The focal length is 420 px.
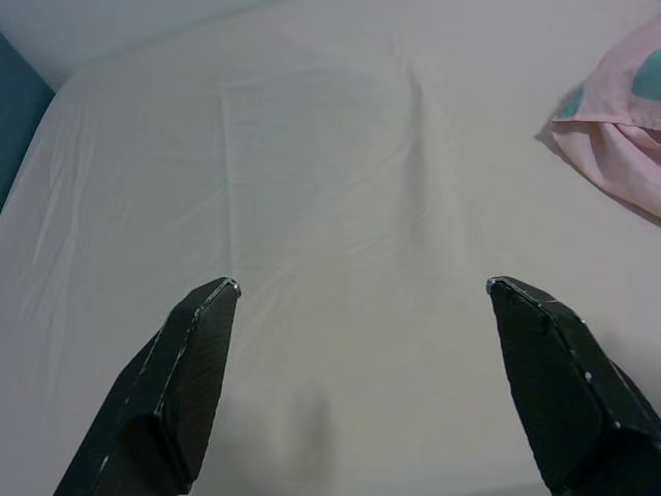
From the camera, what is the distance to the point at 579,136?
0.386 metres

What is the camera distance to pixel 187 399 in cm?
7.6

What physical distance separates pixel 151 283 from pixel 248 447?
0.234 meters

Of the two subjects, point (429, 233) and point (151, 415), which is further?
point (429, 233)

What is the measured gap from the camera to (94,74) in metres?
0.817

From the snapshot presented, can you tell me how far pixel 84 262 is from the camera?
1.751 ft

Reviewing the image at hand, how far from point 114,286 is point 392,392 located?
13.98 inches

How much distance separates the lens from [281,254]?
0.419 metres

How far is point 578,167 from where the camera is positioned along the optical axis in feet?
1.284

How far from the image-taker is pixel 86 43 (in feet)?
2.754

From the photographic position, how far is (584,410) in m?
0.070

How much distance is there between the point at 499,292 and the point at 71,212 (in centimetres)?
64.6

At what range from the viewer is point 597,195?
0.374 meters

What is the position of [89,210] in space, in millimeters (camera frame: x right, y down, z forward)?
(-343, -61, 587)

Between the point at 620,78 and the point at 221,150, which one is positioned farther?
the point at 221,150

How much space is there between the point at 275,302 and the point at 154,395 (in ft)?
1.061

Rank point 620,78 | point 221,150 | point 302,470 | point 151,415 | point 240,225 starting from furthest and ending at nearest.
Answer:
point 221,150
point 240,225
point 620,78
point 302,470
point 151,415

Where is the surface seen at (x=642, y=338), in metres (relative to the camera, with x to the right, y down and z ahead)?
(0.224, 0.061, 0.307)

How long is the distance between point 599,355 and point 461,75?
0.519 metres

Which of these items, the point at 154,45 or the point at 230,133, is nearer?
the point at 230,133

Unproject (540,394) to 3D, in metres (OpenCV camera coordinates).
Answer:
(0.041, 0.028, 0.084)

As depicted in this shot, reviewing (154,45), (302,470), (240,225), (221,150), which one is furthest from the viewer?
(154,45)
